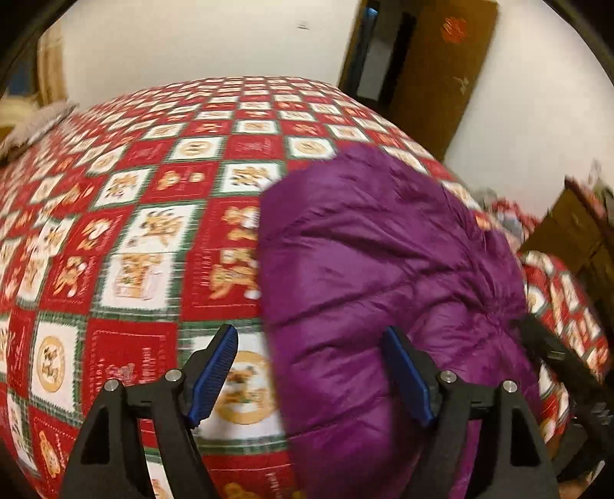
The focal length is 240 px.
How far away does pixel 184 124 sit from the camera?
1.299 ft

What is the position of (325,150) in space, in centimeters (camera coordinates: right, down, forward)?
(2.9, -20.3, 38.7)

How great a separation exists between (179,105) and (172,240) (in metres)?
0.588

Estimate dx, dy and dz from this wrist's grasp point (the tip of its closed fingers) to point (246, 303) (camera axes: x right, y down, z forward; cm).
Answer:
(-4.8, -0.5, 4.7)

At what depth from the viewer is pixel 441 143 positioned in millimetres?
1736

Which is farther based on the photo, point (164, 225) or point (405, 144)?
point (405, 144)

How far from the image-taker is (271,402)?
0.132 meters

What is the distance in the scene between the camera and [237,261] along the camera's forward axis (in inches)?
7.91

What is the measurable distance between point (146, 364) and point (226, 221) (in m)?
0.158

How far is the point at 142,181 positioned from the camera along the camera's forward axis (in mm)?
256

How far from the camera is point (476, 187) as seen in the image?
1.566 meters

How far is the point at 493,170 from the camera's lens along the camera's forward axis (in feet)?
4.415

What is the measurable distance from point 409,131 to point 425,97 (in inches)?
17.98

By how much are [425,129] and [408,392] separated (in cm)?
250.3

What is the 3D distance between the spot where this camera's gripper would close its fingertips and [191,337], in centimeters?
8.9

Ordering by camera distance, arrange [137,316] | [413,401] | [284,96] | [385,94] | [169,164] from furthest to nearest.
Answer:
1. [385,94]
2. [284,96]
3. [169,164]
4. [137,316]
5. [413,401]

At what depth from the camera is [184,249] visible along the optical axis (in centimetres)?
19.9

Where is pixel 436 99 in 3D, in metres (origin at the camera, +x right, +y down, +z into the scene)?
(1.187, -1.541, 1.574)

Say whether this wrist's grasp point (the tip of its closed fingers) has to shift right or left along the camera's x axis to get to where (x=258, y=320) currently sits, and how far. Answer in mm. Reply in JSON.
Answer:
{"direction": "left", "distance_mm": 38}

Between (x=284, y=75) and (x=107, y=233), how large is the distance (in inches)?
80.79

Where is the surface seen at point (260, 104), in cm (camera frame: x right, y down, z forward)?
(-13.6, -44.2, 53.3)

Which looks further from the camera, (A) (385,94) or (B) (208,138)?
(A) (385,94)

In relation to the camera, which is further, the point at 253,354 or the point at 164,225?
the point at 164,225

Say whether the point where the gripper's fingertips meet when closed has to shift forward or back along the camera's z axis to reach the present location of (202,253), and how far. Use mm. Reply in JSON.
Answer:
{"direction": "forward", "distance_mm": 70}

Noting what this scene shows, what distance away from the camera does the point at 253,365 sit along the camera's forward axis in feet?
0.480

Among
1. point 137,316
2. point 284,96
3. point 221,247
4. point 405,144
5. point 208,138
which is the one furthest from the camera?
point 284,96
